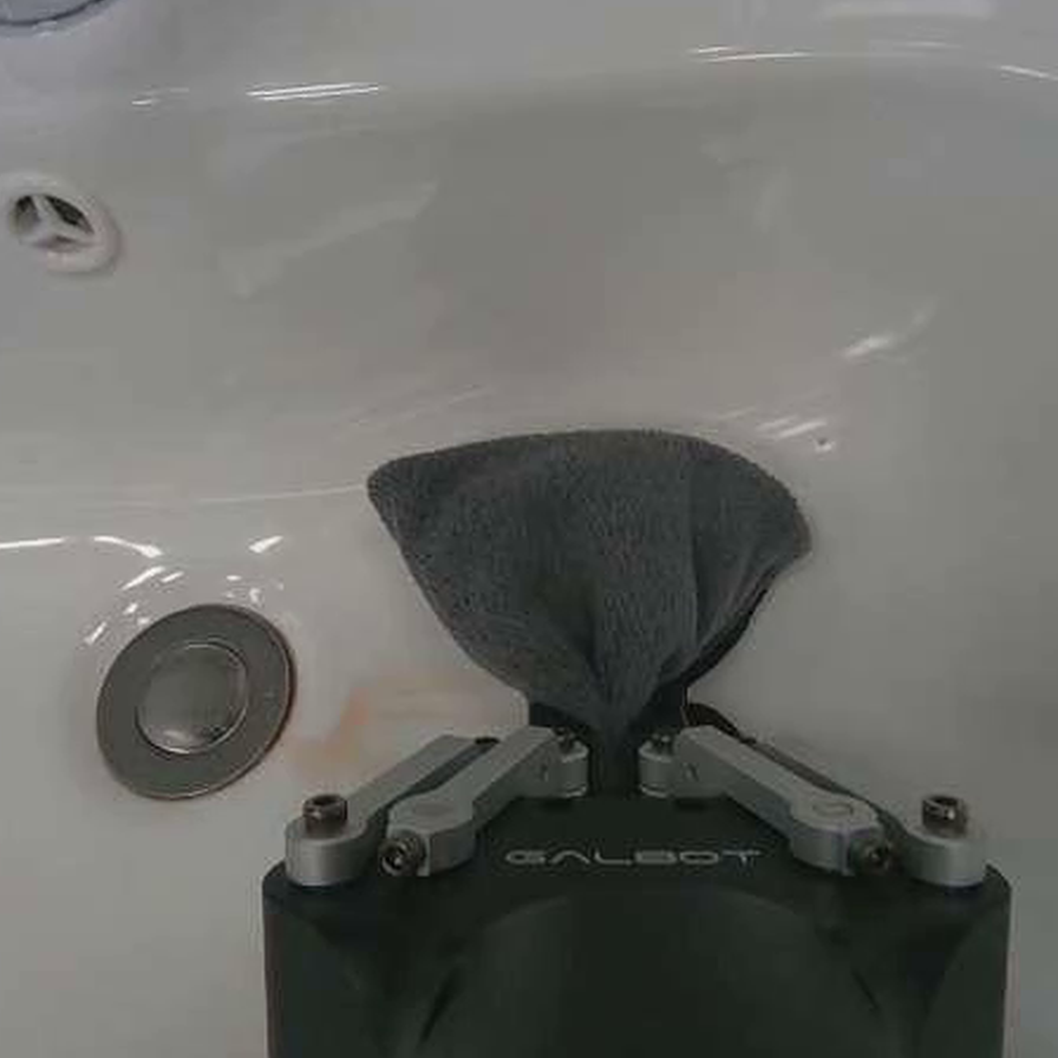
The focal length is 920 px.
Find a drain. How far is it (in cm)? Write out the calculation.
Pixel: (197, 697)
Edge pixels: (98, 702), (289, 702)
Size in pixels = 289 − 98 = 191 px
Real size ≈ 6.0 cm
Depth = focal length × real size / size in pixels = 920 × 6.0 / 191 = 28.9 cm
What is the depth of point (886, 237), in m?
0.207
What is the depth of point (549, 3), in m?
0.209
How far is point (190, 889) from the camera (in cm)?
25.2
